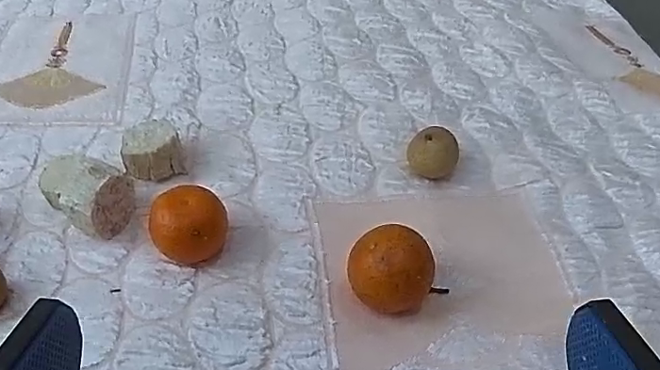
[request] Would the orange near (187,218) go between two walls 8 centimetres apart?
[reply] yes
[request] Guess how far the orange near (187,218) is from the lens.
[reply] approximately 21.9 centimetres
